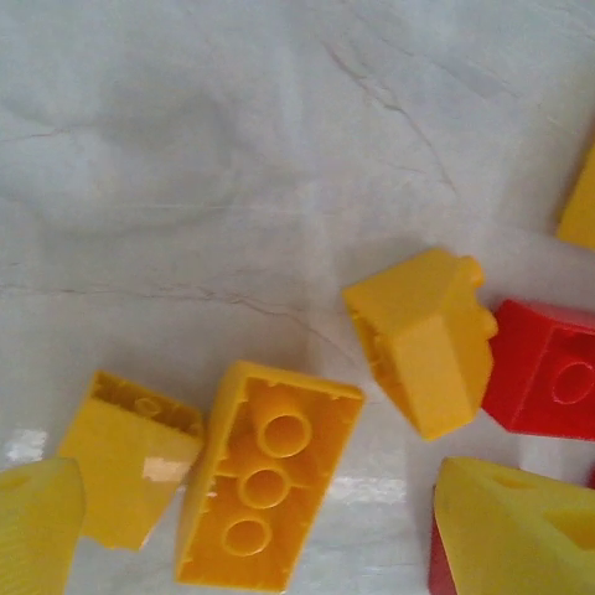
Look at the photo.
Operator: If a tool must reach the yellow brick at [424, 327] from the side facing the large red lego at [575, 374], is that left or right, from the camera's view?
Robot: Right.
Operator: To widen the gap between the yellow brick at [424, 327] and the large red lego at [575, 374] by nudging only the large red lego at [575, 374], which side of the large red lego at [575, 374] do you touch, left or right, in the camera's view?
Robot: Left.
